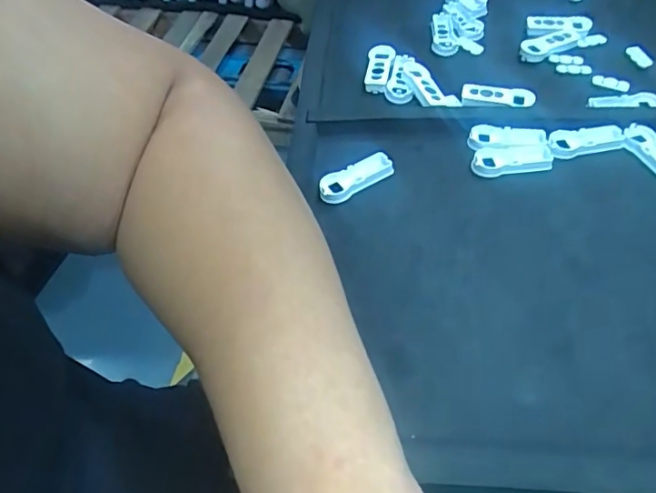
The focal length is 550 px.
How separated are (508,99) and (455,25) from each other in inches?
4.99

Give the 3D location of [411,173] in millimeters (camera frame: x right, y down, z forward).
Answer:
(61, -54, 405)

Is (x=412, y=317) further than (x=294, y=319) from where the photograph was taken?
Yes

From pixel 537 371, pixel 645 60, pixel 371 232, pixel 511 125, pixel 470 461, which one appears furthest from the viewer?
pixel 645 60

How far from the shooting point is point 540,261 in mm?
344

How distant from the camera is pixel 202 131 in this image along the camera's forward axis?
0.272 m

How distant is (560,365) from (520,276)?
0.201 feet

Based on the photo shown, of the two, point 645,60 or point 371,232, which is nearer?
point 371,232

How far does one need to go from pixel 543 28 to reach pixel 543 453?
39.1 cm

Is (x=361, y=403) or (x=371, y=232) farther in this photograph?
(x=371, y=232)

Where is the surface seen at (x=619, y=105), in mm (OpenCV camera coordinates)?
(227, -110, 427)

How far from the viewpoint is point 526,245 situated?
0.353 m

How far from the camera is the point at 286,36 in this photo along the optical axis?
1.741 meters

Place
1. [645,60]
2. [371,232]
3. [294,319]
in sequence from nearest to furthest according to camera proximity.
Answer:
[294,319]
[371,232]
[645,60]

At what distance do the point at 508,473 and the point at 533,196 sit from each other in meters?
0.197

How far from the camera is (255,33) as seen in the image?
1.798 m

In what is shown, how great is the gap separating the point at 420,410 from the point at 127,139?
0.198 m

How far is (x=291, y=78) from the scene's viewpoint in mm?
1554

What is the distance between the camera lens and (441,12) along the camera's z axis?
520 mm

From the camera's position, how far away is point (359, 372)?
0.237 metres

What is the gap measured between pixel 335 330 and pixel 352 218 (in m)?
0.159

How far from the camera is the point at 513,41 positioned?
491 mm

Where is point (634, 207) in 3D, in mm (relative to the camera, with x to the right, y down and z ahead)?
(206, -26, 369)
